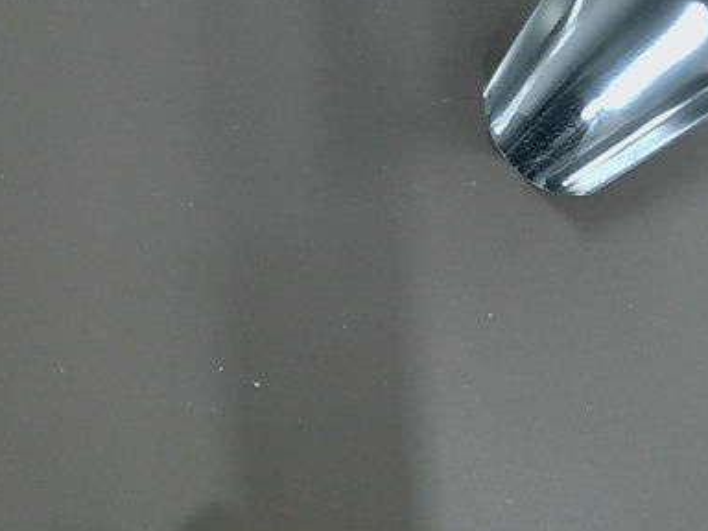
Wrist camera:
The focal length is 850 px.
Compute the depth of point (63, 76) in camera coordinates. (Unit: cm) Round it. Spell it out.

Forty-four centimetres.

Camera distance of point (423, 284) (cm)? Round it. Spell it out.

Forty-one centimetres.

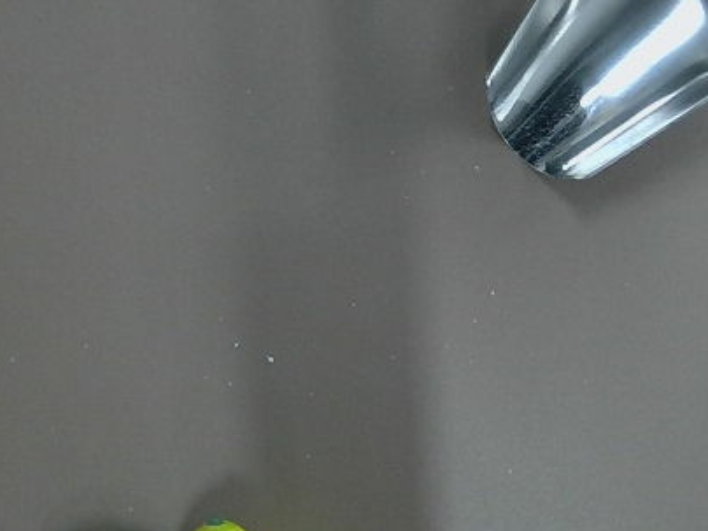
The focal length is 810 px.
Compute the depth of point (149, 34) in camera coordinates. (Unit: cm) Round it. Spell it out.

Forty-three centimetres.

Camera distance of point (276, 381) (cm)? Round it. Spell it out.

Forty-two centimetres.

